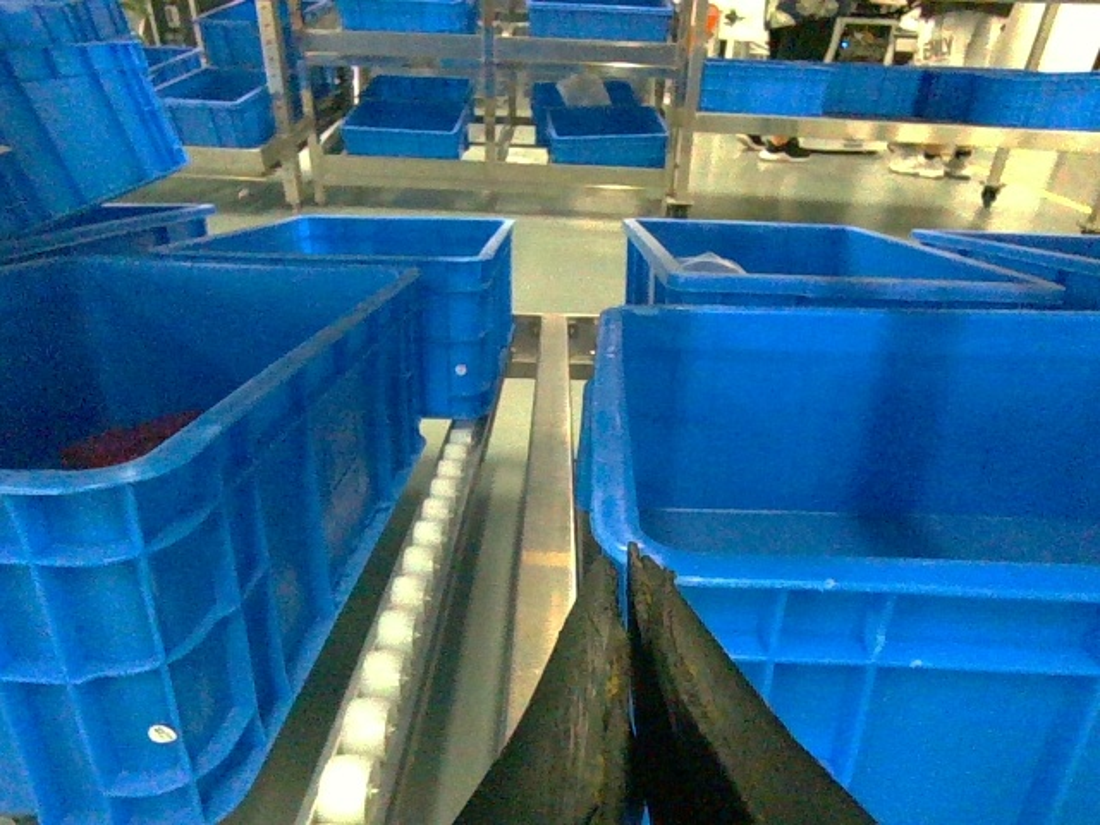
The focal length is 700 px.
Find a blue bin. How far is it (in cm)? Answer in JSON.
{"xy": [887, 262], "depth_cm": 89.3}
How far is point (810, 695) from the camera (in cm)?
20.2
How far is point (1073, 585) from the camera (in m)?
0.182
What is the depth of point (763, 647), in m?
0.195
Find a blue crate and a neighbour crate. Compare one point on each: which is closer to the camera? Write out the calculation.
Blue crate: at (177, 580), depth ≈ 24.9 cm
Neighbour crate: at (78, 103), depth ≈ 79.1 cm
Depths: 24.9 < 79.1
Closer: blue crate
